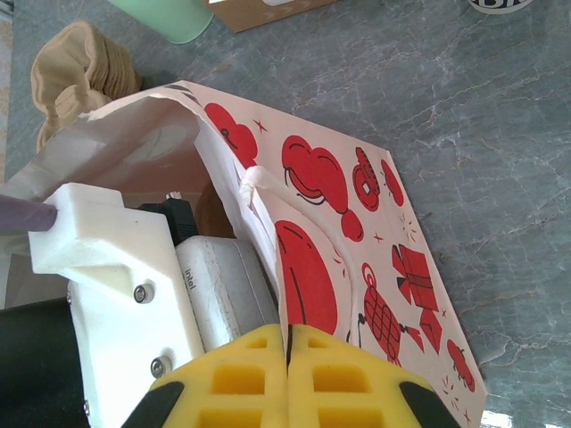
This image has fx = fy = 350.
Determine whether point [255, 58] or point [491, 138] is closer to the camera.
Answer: Point [491, 138].
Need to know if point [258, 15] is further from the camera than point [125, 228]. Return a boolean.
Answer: True
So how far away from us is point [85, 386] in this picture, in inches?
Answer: 4.2 inches.
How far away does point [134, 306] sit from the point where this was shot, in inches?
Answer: 3.8 inches.
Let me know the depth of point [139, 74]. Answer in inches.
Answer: 19.2 inches.
